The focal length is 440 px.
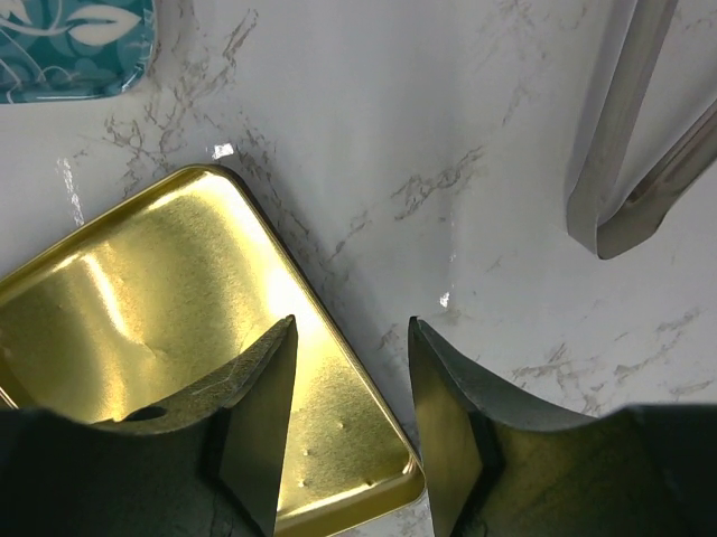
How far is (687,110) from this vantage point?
0.150m

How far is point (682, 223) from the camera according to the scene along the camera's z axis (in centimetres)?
16.2

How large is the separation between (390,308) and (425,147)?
0.215ft

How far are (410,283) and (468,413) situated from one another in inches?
4.19

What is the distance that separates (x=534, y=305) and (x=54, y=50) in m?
0.203

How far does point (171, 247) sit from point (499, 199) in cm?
13.1

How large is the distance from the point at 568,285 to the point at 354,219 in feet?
0.292

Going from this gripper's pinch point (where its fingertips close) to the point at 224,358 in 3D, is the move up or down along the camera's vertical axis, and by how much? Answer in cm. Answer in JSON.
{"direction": "down", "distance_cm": 1.9}

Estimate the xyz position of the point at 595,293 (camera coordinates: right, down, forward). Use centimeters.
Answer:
(9.6, 1.0, 17.4)

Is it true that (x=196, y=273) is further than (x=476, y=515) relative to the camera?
Yes

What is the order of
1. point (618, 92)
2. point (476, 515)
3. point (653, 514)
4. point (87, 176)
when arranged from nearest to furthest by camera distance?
point (653, 514) < point (476, 515) < point (618, 92) < point (87, 176)

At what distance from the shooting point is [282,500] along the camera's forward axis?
0.222m

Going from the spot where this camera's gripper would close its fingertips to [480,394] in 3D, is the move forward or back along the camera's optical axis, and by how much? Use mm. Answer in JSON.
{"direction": "back", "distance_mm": 65}

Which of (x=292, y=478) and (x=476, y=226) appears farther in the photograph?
(x=292, y=478)

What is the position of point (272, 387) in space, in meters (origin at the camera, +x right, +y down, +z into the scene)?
(-0.020, 0.029, 0.106)

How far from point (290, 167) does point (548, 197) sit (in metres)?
0.097

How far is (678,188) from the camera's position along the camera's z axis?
158 millimetres

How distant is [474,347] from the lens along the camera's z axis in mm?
186

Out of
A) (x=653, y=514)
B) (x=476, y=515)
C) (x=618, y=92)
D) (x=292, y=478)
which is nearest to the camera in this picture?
(x=653, y=514)

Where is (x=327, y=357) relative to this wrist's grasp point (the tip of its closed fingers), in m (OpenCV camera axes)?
(-0.011, 0.018, 0.042)

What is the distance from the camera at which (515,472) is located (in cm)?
5.1

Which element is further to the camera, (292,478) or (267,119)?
(292,478)

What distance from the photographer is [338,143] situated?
0.161 metres

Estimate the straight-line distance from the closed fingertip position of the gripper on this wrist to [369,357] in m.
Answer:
0.046

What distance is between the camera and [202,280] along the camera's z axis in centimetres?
18.2

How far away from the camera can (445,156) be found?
0.160 meters

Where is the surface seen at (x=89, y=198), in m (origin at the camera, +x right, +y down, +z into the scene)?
(-0.108, -0.029, 0.175)
